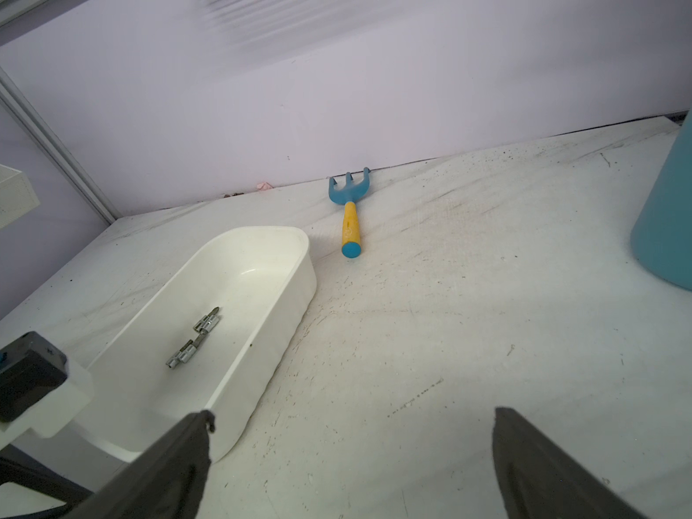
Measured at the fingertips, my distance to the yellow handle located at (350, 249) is 29.2 centimeters.
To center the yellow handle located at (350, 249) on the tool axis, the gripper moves 0.2 centimeters to the right and 7.3 centimeters down.
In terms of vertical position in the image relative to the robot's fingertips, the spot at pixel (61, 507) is further down.
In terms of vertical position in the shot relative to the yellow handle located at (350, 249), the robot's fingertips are further down.
